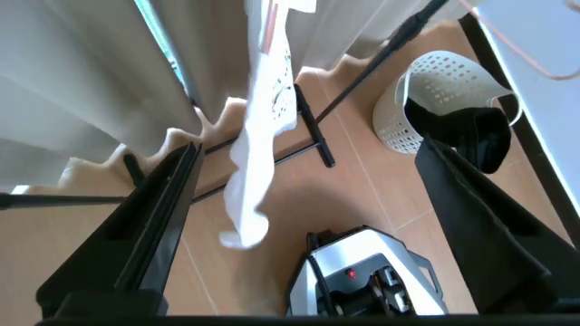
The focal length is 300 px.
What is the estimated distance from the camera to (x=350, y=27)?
101.1 centimetres

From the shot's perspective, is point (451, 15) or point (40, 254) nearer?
point (40, 254)

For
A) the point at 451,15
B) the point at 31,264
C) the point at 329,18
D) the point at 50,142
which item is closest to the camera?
the point at 50,142

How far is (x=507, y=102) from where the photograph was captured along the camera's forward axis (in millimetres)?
1107

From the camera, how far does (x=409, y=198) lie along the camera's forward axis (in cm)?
137.1

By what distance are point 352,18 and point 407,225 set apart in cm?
92.0

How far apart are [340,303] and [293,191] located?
48.4cm

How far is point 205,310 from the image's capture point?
1.19 metres

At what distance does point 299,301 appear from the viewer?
101.2 cm

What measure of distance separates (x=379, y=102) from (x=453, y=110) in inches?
13.36

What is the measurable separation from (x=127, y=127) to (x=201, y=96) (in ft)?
0.77

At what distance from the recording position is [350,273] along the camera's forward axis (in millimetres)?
1038

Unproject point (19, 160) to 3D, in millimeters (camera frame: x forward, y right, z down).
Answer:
(883, -811, -8)

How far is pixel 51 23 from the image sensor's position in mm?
446

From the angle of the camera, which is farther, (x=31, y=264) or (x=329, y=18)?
(x=31, y=264)

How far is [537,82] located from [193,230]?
1637 mm

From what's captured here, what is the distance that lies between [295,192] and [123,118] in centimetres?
73.6

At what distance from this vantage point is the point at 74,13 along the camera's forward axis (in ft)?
1.49

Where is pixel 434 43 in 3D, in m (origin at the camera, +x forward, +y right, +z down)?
(1.495, 0.742, -0.608)

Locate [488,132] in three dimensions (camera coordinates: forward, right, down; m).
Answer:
(1.070, 0.727, -0.112)

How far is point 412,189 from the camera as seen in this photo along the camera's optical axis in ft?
4.53

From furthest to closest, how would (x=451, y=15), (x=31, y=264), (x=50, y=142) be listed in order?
(x=451, y=15)
(x=31, y=264)
(x=50, y=142)
